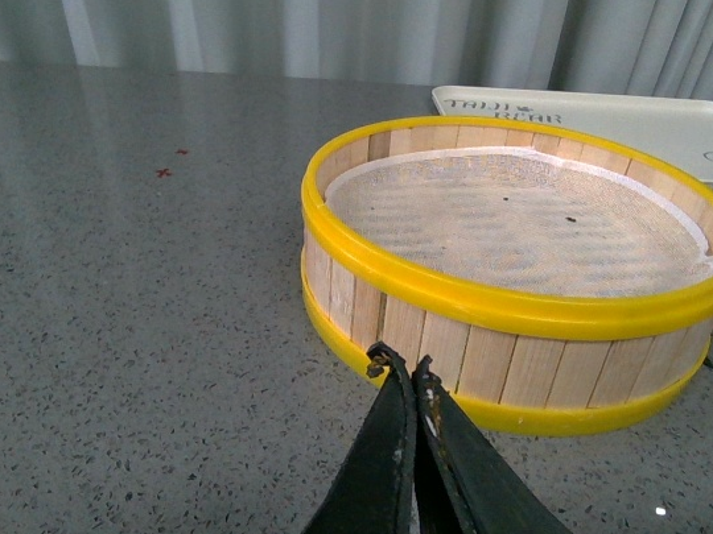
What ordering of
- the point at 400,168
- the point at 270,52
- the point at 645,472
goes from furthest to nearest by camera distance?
the point at 270,52, the point at 400,168, the point at 645,472

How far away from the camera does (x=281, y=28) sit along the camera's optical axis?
69.5 cm

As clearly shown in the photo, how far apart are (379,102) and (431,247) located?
1.323 ft

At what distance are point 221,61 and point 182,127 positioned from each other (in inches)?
9.18

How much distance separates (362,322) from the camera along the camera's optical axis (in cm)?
22.8

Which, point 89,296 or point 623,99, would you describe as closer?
point 89,296

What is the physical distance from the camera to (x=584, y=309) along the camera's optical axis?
185mm

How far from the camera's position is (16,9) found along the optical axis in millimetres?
693

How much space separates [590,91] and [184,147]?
21.81 inches

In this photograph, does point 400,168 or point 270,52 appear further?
point 270,52

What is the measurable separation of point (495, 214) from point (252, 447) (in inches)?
8.08

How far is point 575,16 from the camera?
0.694 metres

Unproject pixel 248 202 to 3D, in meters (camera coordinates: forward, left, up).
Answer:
(0.386, 0.079, 0.047)

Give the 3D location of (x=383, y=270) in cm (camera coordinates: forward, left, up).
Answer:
(20.6, -1.1, -0.2)

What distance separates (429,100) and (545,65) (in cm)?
18.4

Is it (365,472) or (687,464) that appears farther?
(687,464)

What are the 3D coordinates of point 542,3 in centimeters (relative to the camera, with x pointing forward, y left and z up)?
(65.7, -23.1, 32.8)

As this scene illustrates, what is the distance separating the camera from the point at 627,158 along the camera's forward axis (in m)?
0.330

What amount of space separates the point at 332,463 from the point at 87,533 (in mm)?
86

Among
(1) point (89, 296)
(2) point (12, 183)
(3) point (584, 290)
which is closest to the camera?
(3) point (584, 290)

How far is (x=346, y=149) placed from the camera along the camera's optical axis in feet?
1.052

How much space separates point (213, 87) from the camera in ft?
2.163

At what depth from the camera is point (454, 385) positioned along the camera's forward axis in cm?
21.3
